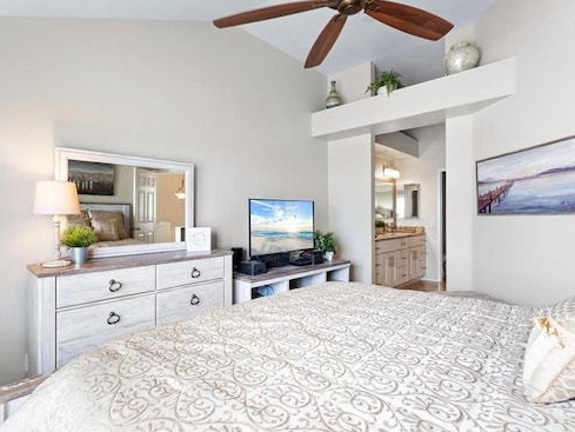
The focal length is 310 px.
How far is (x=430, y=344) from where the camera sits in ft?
3.76

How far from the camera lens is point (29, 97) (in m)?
1.95

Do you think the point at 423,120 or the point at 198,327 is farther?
the point at 423,120

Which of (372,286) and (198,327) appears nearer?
(198,327)

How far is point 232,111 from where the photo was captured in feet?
10.6

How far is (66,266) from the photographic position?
1866 millimetres

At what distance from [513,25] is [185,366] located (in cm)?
347

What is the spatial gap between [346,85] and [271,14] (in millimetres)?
2630

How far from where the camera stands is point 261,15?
1765mm

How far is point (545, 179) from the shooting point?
245 centimetres

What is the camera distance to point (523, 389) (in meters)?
0.87

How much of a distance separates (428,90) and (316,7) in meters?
1.86

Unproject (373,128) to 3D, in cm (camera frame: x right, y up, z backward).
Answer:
(99, 102, -380)

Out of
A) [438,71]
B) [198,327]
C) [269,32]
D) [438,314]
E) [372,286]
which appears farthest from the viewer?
[438,71]

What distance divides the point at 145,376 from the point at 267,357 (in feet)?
1.23

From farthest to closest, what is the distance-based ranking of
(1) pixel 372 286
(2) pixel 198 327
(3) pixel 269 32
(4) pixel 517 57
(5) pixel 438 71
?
1. (5) pixel 438 71
2. (3) pixel 269 32
3. (4) pixel 517 57
4. (1) pixel 372 286
5. (2) pixel 198 327

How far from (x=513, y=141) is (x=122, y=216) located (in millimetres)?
3238

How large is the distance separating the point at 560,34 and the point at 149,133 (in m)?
3.10

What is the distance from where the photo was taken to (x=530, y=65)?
258cm

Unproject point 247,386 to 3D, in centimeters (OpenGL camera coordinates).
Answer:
(-11, -46, -83)

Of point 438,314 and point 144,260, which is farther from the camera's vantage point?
point 144,260

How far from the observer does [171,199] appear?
2679mm

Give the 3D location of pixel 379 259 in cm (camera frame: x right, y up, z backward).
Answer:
(134, -66, -479)
